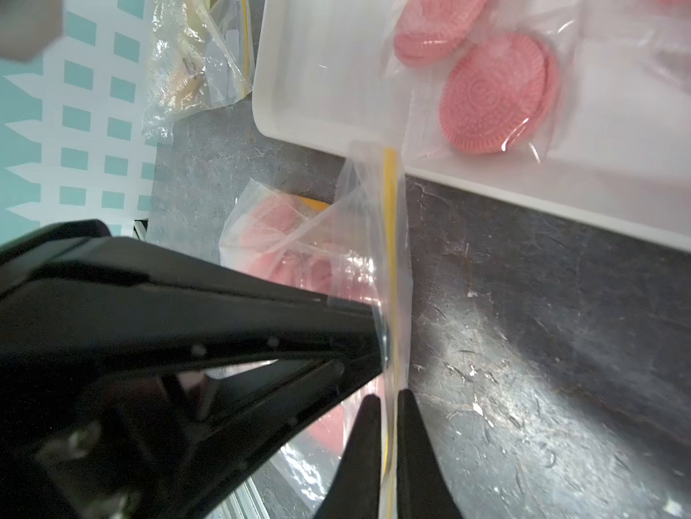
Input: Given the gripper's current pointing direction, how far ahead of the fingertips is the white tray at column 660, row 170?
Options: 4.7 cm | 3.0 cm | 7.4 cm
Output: 3.0 cm
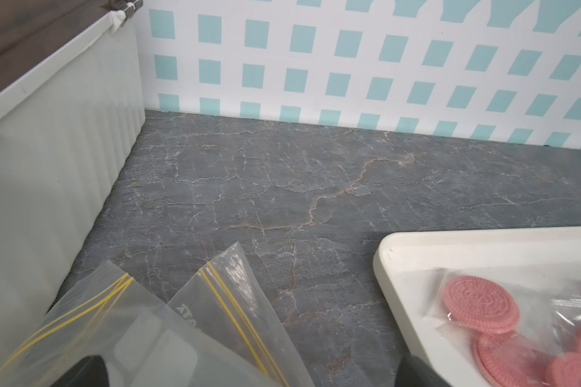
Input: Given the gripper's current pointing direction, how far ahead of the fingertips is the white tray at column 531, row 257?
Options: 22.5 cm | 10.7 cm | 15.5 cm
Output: 15.5 cm
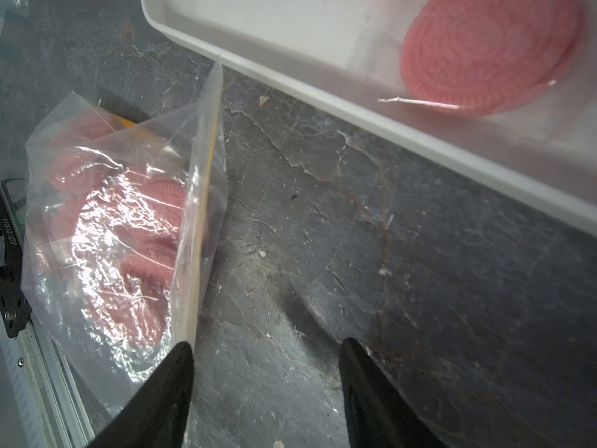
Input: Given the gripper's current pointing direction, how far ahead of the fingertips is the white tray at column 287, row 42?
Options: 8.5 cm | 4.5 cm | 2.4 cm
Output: 8.5 cm
